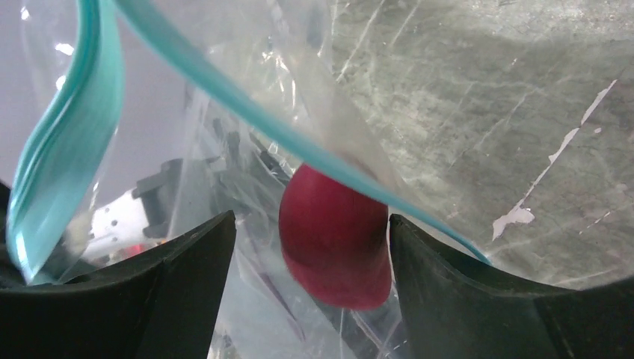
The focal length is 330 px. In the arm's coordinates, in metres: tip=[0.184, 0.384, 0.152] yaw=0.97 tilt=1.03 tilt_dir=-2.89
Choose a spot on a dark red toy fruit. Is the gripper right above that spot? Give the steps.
Dark red toy fruit: at (333, 220)
Where the gripper would land: (310, 218)
Offset right in the image ≈ 0.016 m
Offset up in the image ≈ 0.004 m
Image right, in the arm's axes = (cos(yaw), sin(yaw)) = (cos(0.97), sin(0.97)) = (0.565, 0.825)
Image up, in the arm's axes = (-sin(yaw), cos(yaw)) = (-0.825, 0.565)
Move = offset right × image right + offset up × image up = 0.016 × (0.565, 0.825) + 0.004 × (-0.825, 0.565) = (0.006, 0.015) m
Target = tip + move = (0.184, 0.384) + (0.006, 0.015) = (0.190, 0.399) m
Length of the move = √(0.006² + 0.015²) = 0.016 m
Lined up (within 0.02 m)? 0.016 < 0.02, so yes
